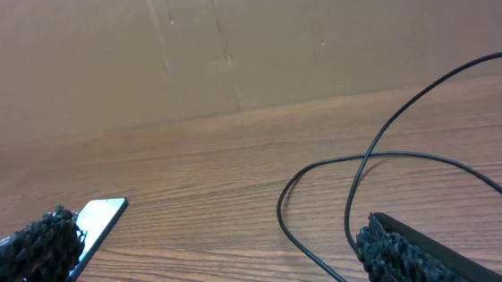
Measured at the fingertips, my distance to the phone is 40.1 cm.
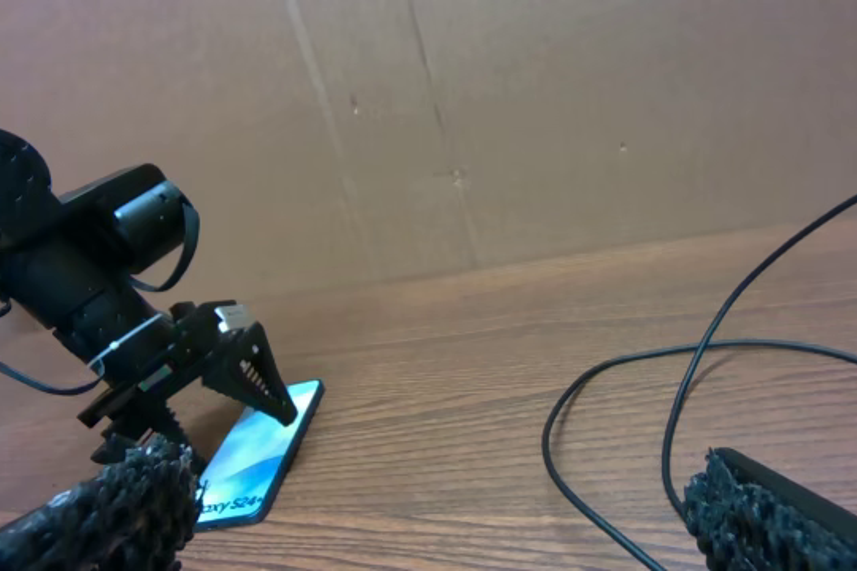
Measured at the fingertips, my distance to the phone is 36.6 cm.
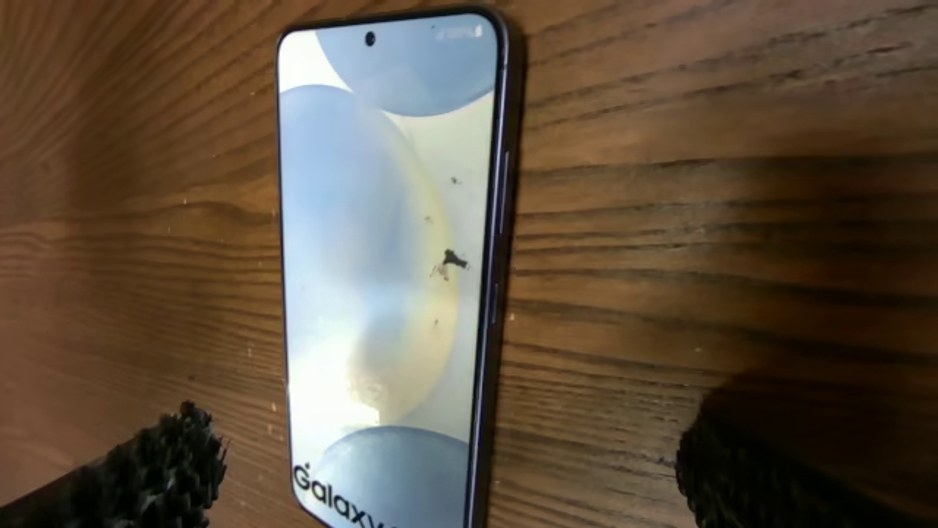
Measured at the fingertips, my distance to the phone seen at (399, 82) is 8.0 cm.
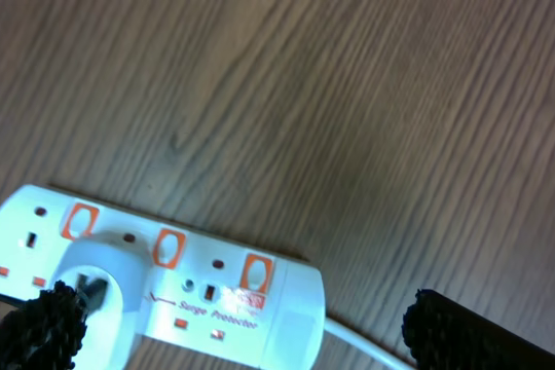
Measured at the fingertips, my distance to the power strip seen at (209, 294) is 10.5 cm.
